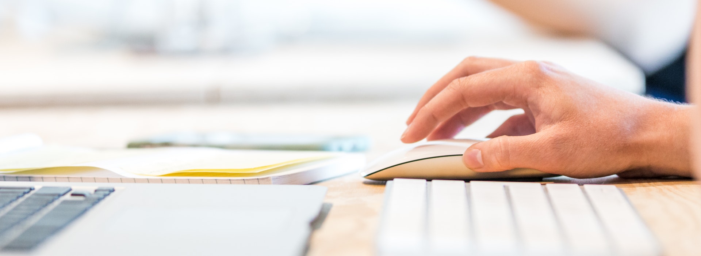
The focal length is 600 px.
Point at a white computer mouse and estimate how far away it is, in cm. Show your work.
Location: (437, 164)
Edge pixels: (366, 165), (556, 175)
Span in pixels = √((556 − 366)² + (175 − 165)²) = 190 px
Actual span ≈ 10.8 cm
Depth = focal length × actual span / span in pixels = 600 × 10.8 / 190 = 34.1 cm
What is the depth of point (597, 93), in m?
0.334
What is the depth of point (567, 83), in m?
0.334
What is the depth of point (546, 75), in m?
0.337
